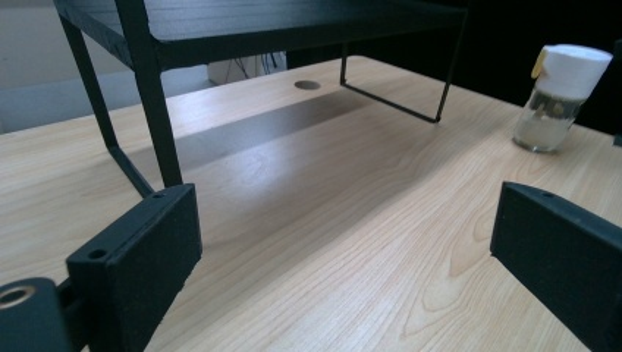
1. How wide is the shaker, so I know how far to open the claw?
2.4 inches
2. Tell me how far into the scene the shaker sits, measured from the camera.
15.6 inches
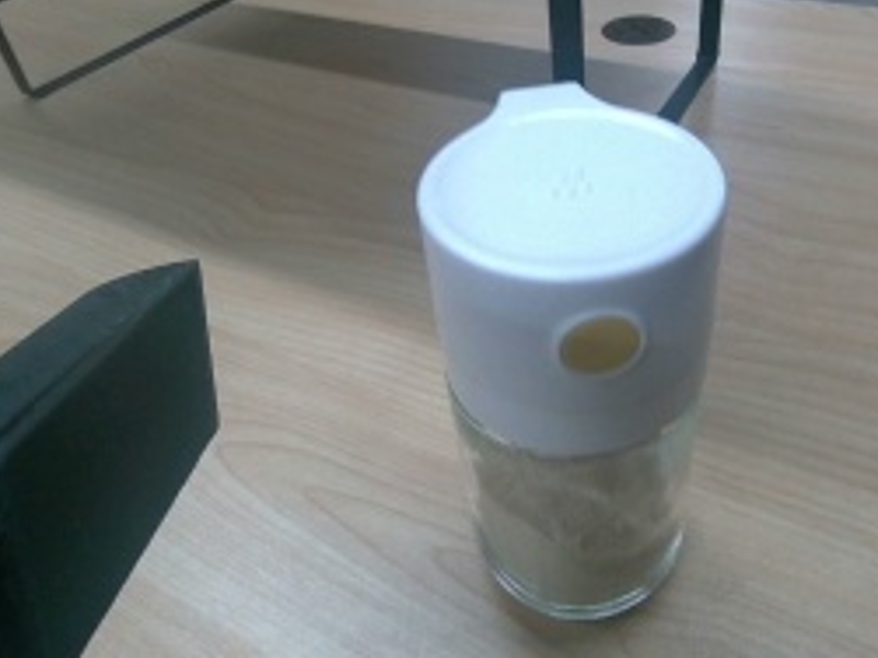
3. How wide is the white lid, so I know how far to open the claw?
2.3 inches
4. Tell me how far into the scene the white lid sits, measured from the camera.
6.0 inches
